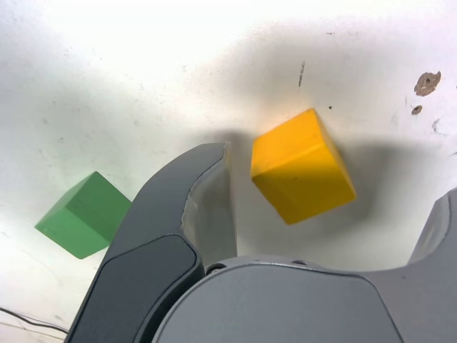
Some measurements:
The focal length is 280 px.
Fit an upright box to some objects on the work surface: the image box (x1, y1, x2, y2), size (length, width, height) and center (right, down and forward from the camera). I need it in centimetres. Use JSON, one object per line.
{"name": "yellow cube", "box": [251, 109, 356, 224], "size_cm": [4.2, 4.1, 3.9], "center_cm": [4.1, -0.5, 15.7]}

